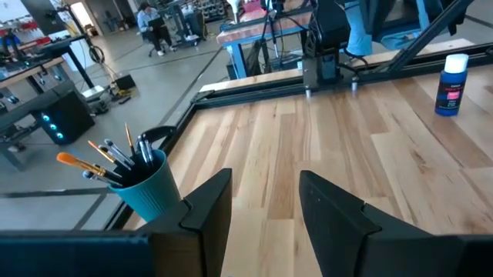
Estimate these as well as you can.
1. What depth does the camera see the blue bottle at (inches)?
15.3 in.
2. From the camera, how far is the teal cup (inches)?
12.8 in.
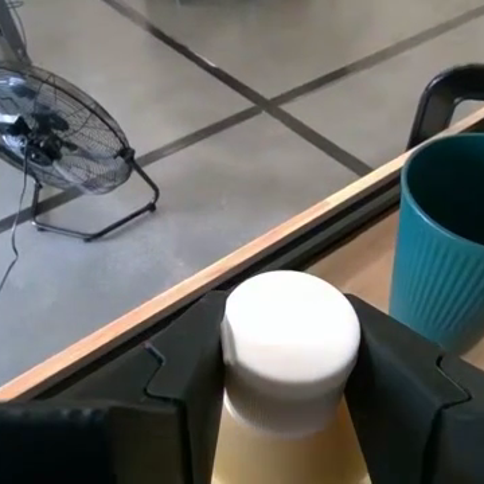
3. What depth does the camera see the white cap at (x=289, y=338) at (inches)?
3.2 in.
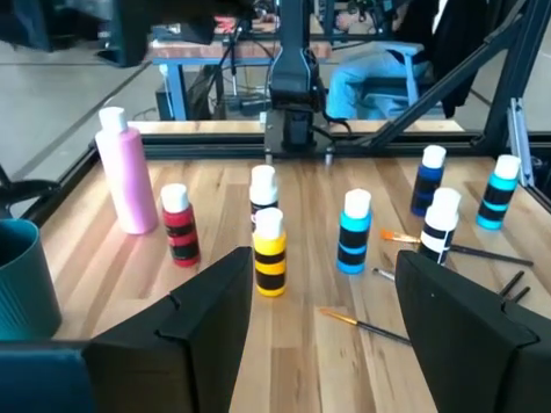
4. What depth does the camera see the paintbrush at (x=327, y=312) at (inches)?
15.4 in.
